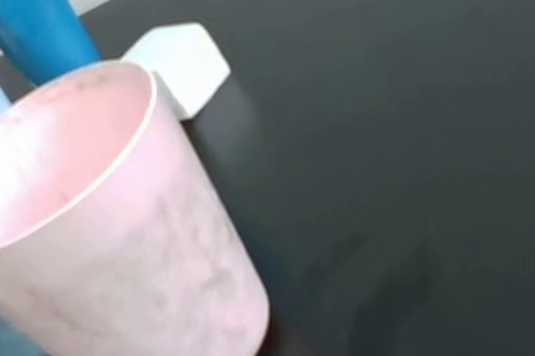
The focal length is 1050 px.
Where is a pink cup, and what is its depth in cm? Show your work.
Location: (100, 243)
Endpoints: (36, 341), (192, 150)
Size in the image = sqrt((192 - 36)**2 + (341 - 150)**2) = 247 px
Physical size ~ 5.7 cm
Distance = focal length * physical size / size in the image = 1050 * 5.7 / 247 = 24.2 cm
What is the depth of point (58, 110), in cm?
27.3
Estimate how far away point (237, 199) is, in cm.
31.8
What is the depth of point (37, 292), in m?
0.228
